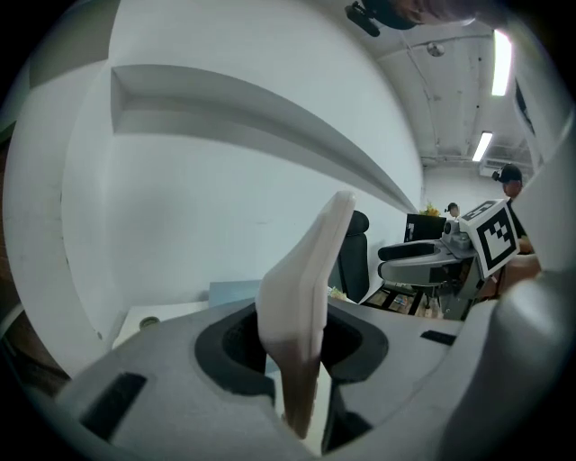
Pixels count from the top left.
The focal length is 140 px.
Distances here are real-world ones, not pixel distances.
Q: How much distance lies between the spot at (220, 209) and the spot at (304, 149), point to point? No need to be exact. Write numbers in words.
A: forty-nine centimetres
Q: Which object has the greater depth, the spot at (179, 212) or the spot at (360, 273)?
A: the spot at (360, 273)
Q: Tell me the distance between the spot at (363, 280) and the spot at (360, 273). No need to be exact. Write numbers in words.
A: nine centimetres
